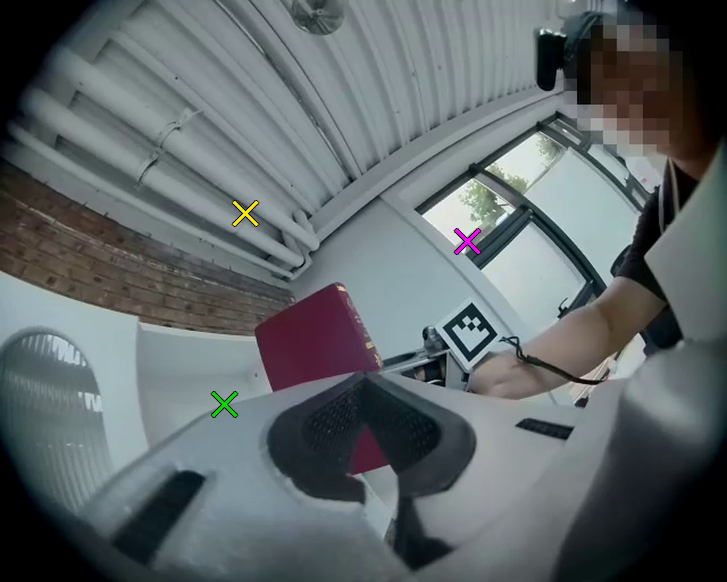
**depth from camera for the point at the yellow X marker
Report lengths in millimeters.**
1018 millimeters

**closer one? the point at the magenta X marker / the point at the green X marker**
the point at the green X marker

